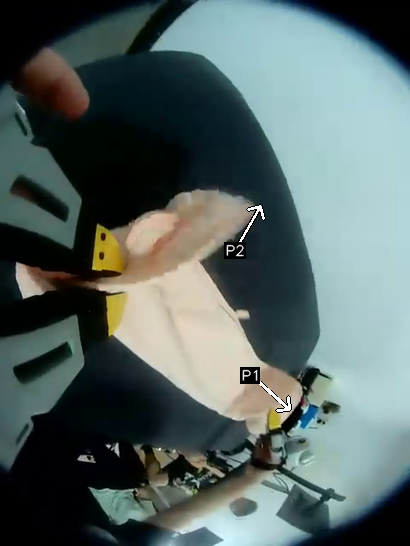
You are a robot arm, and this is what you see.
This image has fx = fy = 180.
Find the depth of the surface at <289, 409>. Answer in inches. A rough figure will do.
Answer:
12
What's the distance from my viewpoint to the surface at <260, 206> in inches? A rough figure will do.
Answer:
13
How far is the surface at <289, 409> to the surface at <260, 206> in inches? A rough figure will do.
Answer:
18
